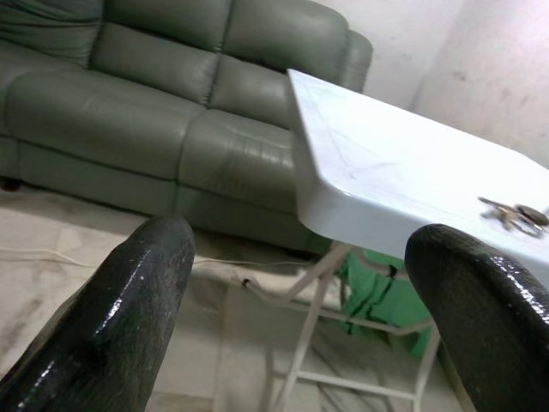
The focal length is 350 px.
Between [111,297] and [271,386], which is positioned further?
[271,386]

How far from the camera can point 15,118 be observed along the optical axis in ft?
3.29

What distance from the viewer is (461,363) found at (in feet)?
0.25

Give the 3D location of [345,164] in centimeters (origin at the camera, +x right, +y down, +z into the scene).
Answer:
(6.8, -4.2, 35.8)

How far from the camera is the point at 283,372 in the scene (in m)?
0.97

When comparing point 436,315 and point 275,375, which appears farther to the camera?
point 275,375

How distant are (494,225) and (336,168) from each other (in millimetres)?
166

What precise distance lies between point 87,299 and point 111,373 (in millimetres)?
13

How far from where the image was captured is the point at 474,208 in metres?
0.37

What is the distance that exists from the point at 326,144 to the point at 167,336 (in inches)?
13.65

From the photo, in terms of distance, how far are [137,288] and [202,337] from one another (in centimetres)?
99.8

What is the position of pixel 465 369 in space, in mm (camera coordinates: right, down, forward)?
(40, 36, 75)

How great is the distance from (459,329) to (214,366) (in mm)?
962

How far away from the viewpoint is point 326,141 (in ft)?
1.38

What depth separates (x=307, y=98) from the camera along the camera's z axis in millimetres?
587

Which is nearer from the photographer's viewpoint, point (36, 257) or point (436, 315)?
point (436, 315)

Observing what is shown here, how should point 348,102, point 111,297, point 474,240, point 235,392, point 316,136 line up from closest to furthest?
point 111,297 → point 474,240 → point 316,136 → point 348,102 → point 235,392

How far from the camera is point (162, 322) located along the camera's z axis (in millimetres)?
77

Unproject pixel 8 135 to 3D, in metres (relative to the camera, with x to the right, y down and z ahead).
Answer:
(-0.830, -0.214, 1.065)

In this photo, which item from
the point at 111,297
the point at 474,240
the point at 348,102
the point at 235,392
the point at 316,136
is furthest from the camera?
the point at 235,392

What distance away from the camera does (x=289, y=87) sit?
65.1 centimetres

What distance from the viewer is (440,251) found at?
86 mm

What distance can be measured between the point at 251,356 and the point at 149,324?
3.272 feet
